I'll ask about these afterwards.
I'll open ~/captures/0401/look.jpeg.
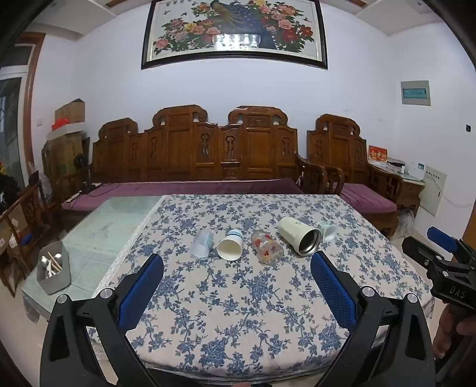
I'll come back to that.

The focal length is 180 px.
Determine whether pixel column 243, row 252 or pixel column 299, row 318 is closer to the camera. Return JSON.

{"answer": "pixel column 299, row 318"}

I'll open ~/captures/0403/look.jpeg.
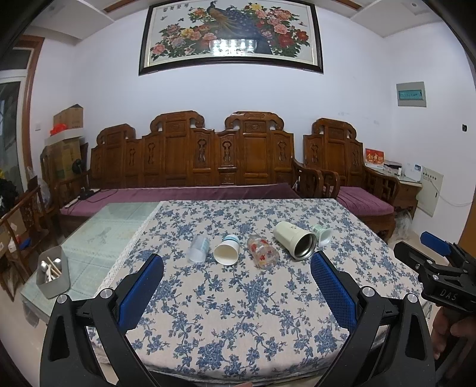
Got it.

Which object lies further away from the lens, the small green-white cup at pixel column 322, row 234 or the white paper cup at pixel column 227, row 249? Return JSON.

{"answer": "small green-white cup"}

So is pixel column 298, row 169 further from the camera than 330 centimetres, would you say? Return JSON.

{"answer": false}

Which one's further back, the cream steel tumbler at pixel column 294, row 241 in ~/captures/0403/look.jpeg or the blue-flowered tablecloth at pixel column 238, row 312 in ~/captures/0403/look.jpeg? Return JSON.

{"answer": "cream steel tumbler"}

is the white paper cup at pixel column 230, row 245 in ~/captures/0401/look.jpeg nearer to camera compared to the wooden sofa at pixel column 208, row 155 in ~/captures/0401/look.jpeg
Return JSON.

{"answer": true}

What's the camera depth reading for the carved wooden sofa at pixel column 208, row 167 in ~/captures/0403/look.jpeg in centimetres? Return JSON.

{"answer_cm": 157.2}

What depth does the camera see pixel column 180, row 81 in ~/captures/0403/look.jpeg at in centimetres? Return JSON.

{"answer_cm": 137.8}

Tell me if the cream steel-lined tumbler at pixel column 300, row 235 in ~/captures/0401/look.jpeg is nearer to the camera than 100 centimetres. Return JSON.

{"answer": true}

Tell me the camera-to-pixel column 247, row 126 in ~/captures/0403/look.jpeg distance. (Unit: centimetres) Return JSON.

{"answer_cm": 151.4}

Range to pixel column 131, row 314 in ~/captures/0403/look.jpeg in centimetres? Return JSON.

{"answer_cm": 6.4}

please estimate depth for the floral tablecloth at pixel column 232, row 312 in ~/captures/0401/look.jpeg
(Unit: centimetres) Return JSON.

{"answer_cm": 34.2}

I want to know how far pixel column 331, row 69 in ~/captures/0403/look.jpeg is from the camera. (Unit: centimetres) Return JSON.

{"answer_cm": 131.5}

